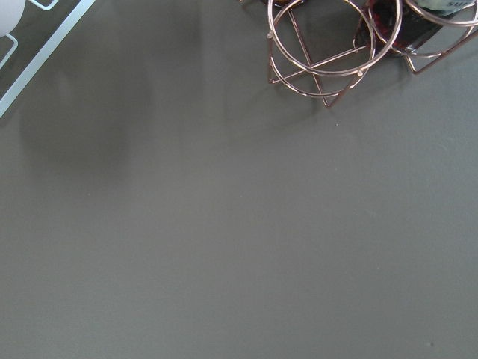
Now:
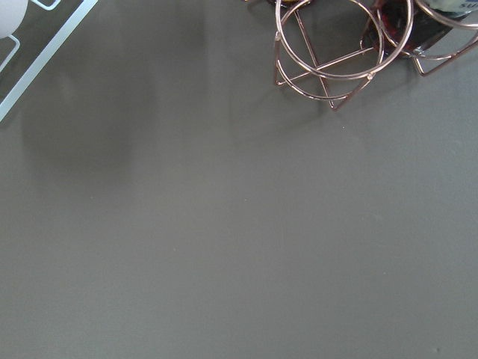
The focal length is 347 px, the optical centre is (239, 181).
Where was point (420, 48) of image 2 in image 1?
[411, 47]
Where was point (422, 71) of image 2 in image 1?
[414, 69]
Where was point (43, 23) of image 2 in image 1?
[41, 23]
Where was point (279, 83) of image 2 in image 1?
[273, 81]
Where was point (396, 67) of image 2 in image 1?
[388, 66]
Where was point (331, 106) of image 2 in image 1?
[325, 103]
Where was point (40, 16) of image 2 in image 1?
[38, 15]
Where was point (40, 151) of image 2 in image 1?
[38, 149]
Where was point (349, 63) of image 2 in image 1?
[342, 62]
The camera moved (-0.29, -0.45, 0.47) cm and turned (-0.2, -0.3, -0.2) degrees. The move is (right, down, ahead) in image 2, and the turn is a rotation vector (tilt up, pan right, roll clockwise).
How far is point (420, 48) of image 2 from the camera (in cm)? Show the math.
Same point in image 1: (411, 47)
Lens distortion: small
With the camera's turn undone = (411, 47) rotated by (0.2, 0.3, 0.2) degrees = (414, 46)
Parallax in x = 414 − 420 = -6 px, too small to triangulate
Depth ≈ 32.2 cm
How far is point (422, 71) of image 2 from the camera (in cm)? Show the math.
Same point in image 1: (414, 69)
Lens distortion: small
With the camera's turn undone = (414, 69) rotated by (0.2, 0.3, 0.2) degrees = (417, 68)
Parallax in x = 417 − 422 = -5 px, too small to triangulate
Depth ≈ 33.4 cm
